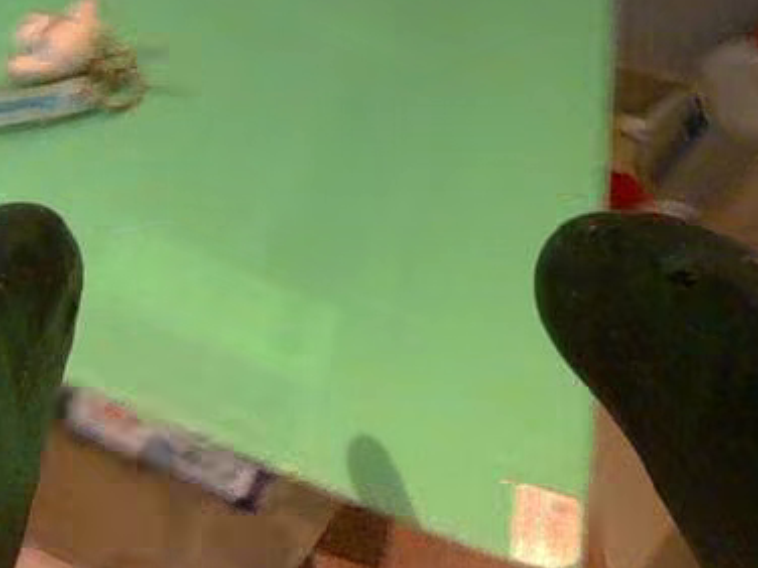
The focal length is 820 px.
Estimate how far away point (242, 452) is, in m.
0.290
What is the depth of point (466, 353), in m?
0.333
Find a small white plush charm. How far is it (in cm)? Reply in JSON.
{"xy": [57, 47], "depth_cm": 36.9}
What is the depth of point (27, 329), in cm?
8.4
